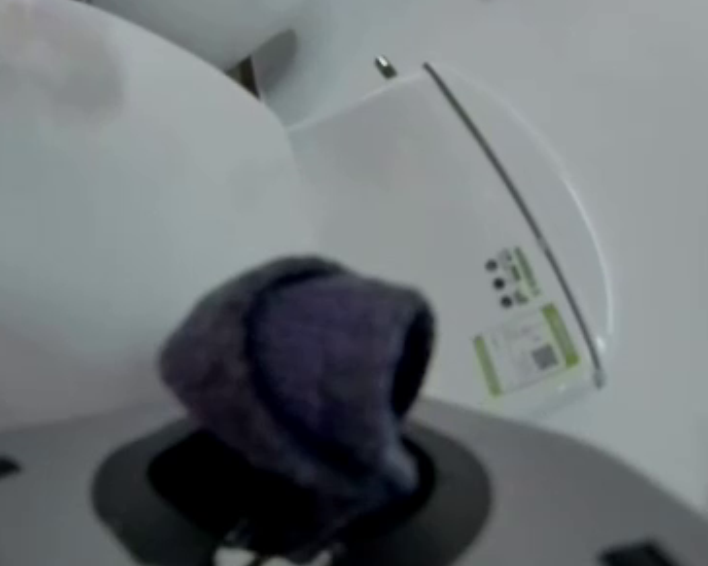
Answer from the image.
Depth check: which is nearer the camera, the point at x=380, y=111 or the point at x=526, y=168?
Answer: the point at x=526, y=168
i need the depth for the point at x=395, y=152
Measure in centimeters.
Answer: 28.6 centimetres
Need depth of the point at x=518, y=166 from the camera. Measure in centimeters.
Answer: 24.4 centimetres
